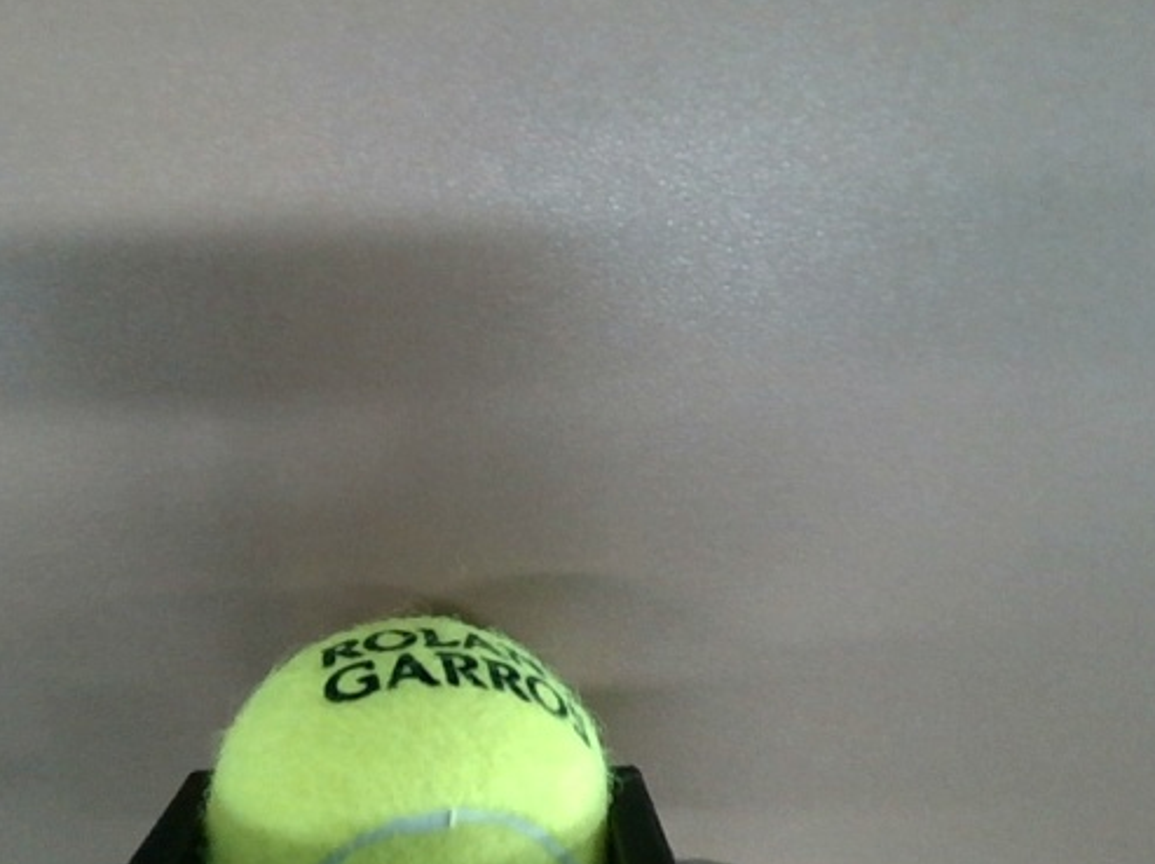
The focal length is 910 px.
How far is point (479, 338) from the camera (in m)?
0.160
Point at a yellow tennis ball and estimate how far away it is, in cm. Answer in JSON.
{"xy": [408, 799], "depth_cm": 12.0}
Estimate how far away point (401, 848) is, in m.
0.119
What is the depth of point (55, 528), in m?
0.167
